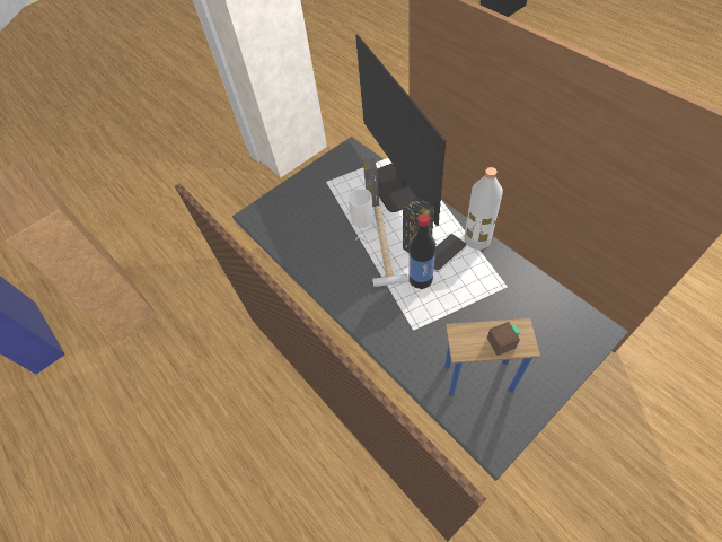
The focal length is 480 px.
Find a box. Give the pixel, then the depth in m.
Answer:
[371,180], 1.587 m

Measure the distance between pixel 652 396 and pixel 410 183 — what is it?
1.33m

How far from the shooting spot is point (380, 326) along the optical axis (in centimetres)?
144.0

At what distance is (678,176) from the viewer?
1335 mm

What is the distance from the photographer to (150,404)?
81.56 inches

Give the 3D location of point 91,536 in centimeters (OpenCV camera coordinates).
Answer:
(-101.6, 100.4, 180.3)

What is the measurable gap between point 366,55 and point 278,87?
971 mm

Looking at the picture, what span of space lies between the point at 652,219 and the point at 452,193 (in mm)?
905

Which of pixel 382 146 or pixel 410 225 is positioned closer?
pixel 410 225

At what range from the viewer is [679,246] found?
1469 mm

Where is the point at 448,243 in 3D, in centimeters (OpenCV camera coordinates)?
(28.9, -9.1, 157.7)

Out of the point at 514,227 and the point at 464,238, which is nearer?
the point at 464,238

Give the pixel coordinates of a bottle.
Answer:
(422, 255)

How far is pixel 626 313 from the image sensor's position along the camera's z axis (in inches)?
71.91

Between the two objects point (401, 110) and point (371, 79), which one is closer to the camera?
point (401, 110)

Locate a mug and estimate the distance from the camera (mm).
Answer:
(361, 212), 1588 mm

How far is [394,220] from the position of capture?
1659mm

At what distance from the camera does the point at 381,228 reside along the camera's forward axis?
63.45 inches

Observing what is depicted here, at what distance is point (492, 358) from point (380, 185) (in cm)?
85.1

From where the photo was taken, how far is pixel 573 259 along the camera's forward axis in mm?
1869
